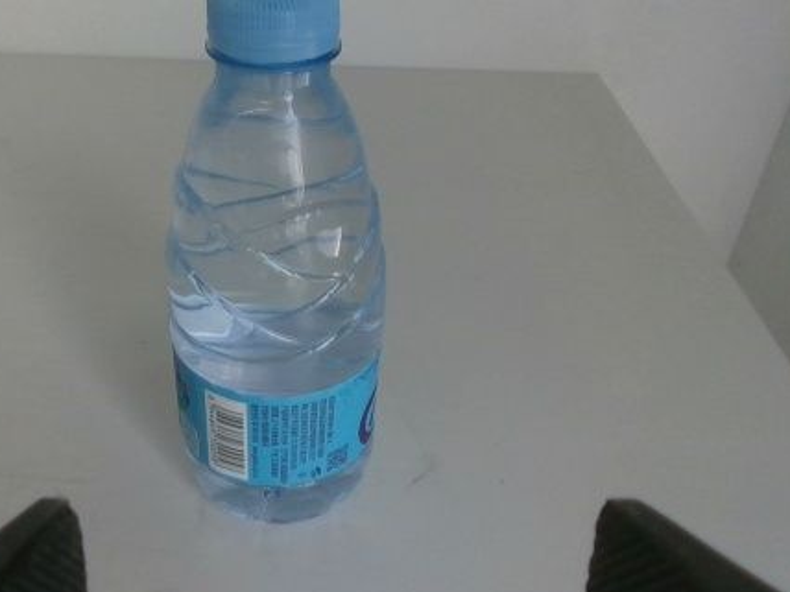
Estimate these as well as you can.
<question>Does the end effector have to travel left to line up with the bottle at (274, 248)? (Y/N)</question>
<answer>Y.</answer>
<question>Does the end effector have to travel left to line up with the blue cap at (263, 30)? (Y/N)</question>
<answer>Y.</answer>
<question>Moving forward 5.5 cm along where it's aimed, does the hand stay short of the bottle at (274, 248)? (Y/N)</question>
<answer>Y.</answer>
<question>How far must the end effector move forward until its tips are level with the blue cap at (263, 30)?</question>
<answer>10.1 cm.</answer>
